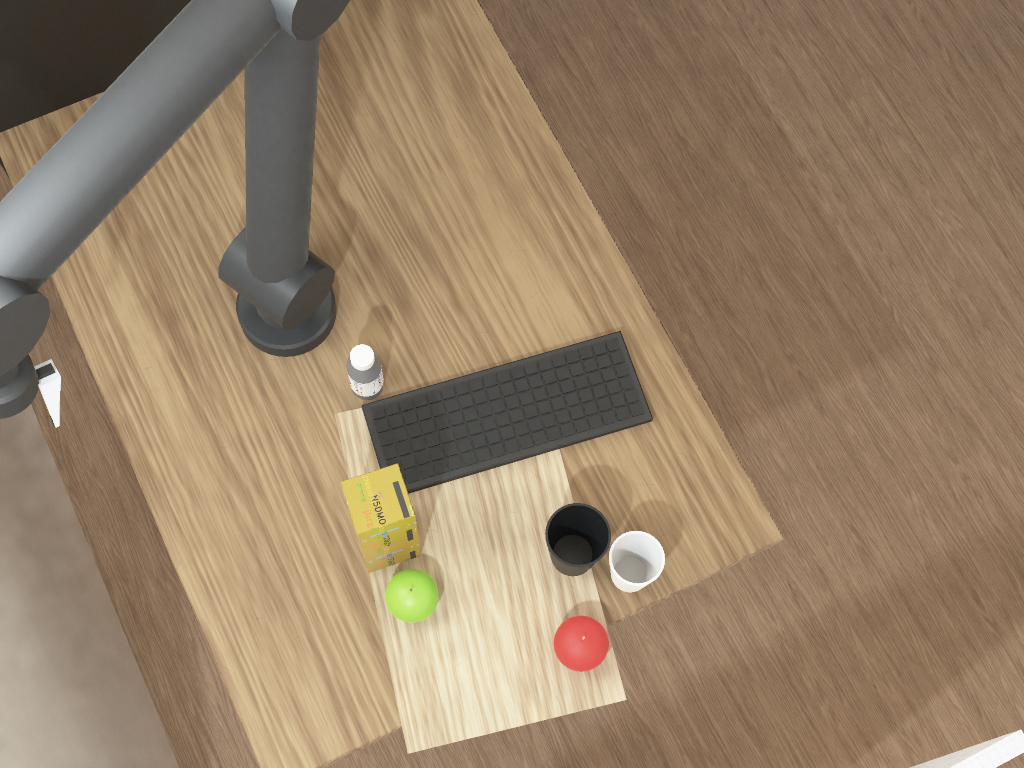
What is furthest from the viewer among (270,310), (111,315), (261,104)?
(111,315)

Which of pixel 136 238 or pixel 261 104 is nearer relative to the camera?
pixel 261 104

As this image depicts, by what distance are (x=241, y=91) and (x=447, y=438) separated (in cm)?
60.1

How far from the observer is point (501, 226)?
200.6cm

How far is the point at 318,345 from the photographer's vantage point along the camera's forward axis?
1.933 m

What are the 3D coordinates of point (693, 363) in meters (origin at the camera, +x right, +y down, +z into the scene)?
(0.365, -0.041, 2.931)

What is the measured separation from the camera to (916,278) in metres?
3.010

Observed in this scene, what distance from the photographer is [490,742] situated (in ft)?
8.739

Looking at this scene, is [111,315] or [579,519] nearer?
[579,519]

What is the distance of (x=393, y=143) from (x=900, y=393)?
1.337 meters

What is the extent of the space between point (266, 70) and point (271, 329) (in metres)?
0.519

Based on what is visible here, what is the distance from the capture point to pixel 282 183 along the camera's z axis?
1611 mm

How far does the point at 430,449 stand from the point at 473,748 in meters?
0.978

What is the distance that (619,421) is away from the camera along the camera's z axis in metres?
1.897

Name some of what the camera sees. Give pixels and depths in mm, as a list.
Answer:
- box (382,517): 1655 mm

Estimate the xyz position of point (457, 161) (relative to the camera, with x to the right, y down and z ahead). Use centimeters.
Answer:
(-7.6, -31.1, 203.9)

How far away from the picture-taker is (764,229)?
9.970 feet

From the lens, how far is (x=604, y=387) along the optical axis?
1.909 metres
